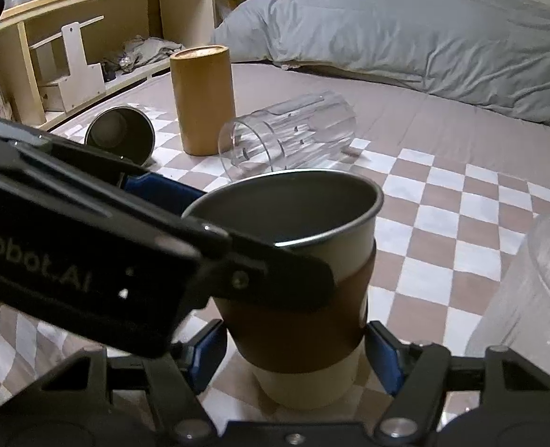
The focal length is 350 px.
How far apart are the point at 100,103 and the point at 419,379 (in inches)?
36.47

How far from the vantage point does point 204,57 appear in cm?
33.8

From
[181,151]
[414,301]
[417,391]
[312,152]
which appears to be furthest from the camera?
[181,151]

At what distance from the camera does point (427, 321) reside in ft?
0.686

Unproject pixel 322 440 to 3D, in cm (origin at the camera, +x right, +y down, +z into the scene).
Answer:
(0.8, 3.7, 5.2)

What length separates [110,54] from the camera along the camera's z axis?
912 mm

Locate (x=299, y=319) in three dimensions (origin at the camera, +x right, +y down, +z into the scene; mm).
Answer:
(7, 30, 107)

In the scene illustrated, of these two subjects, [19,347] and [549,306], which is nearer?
[549,306]

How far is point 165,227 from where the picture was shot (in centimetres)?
7.0

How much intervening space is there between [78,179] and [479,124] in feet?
2.650

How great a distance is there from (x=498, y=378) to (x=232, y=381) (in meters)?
0.155

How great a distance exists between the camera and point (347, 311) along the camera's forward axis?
11.4 centimetres

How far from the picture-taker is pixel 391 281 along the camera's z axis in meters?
0.240

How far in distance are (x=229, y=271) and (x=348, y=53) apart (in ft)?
3.048

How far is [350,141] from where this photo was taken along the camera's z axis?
37.0cm

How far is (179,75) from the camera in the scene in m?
0.354

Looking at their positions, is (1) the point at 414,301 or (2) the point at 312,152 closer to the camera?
(1) the point at 414,301

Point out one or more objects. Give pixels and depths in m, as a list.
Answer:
- brown-and-white checkered cloth [433,215]: 0.294 m
- brown sleeve [307,339]: 0.113 m
